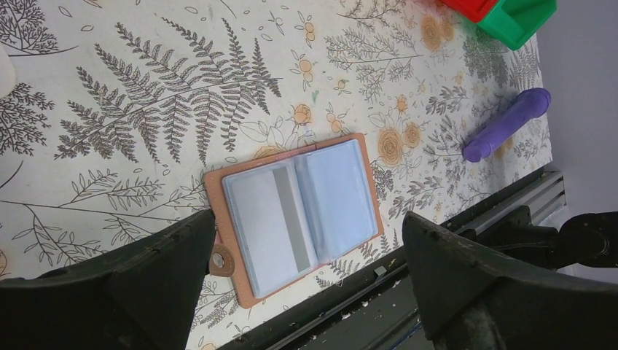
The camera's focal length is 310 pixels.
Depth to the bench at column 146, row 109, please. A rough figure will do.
0.20 m.
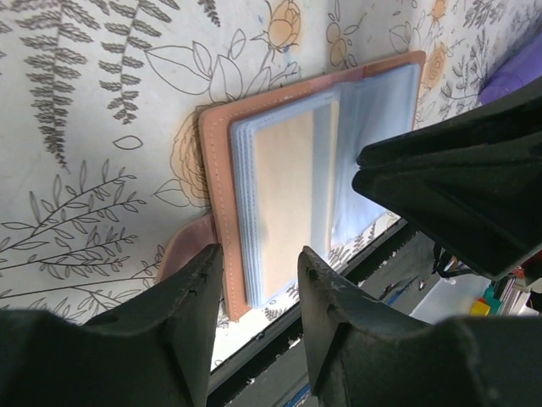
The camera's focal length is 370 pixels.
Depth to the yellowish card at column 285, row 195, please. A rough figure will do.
0.16 m.
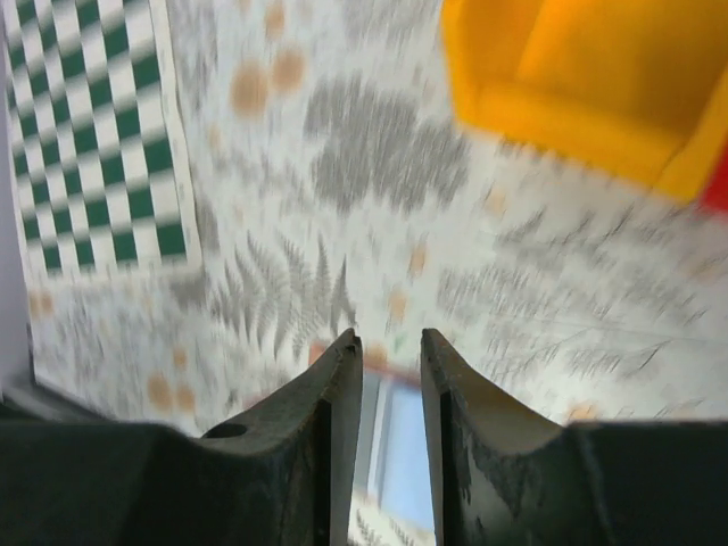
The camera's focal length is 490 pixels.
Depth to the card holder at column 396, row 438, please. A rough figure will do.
0.33 m.
